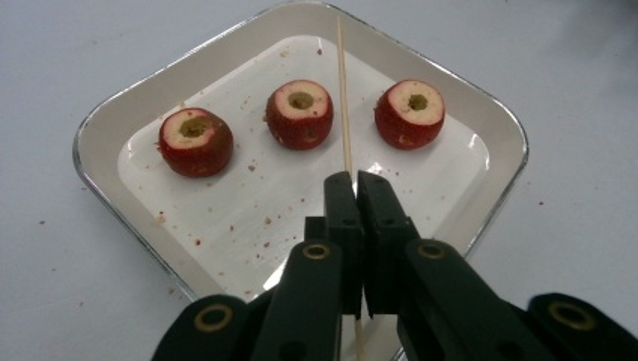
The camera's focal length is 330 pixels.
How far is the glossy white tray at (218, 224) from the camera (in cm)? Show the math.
Actual span ≈ 17.4 cm
Edge pixels: (94, 189), (497, 102)
Span in pixels = √((497 − 94)² + (189 − 102)²) = 412 px
Depth = focal length × actual span / span in pixels = 330 × 17.4 / 412 = 13.9 cm
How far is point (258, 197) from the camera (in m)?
0.137
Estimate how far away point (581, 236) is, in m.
0.141
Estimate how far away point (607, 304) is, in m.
0.126
